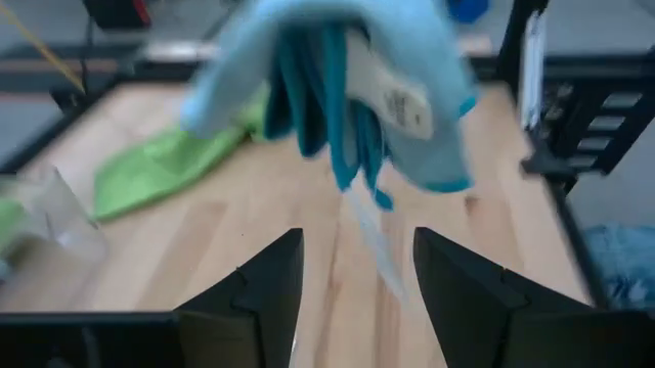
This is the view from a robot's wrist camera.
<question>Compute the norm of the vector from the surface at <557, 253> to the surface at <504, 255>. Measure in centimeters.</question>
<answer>Looks like 5.1 centimeters.</answer>
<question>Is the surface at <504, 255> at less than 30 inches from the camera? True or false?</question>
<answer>True</answer>
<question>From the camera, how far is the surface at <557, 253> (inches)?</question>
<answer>Depth: 12.8 inches.</answer>
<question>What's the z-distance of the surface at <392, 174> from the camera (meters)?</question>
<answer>About 0.422 meters.</answer>
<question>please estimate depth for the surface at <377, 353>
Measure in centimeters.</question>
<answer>27.8 centimeters.</answer>
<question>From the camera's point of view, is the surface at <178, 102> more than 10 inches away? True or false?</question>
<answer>True</answer>
